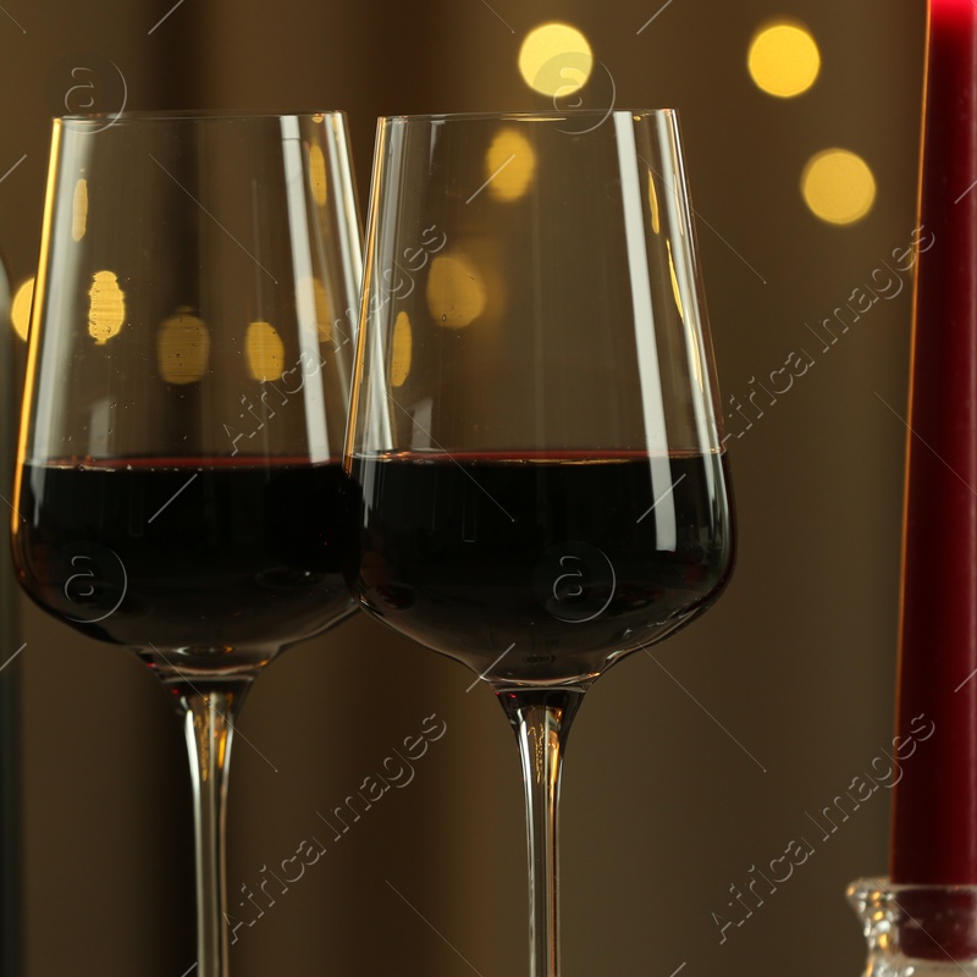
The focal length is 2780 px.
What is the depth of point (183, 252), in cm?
70.0
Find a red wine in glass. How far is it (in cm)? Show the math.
Position in the image: (544, 552)
Edges: (359, 559), (735, 548)
Apparent size = √((735 - 359)² + (559 - 548)²) = 376 px
True size ≈ 8.6 cm
Distance = focal length · true size / apparent size = 2780 · 8.6 / 376 = 63.6 cm
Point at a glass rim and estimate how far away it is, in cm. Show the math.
Position in the image: (537, 115)
Edges: (377, 119), (674, 110)
Apparent size = √((674 - 377)² + (119 - 110)²) = 297 px
True size ≈ 7.0 cm
Distance = focal length · true size / apparent size = 2780 · 7.0 / 297 = 65.5 cm
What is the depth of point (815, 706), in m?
1.036
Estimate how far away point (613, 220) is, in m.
0.641
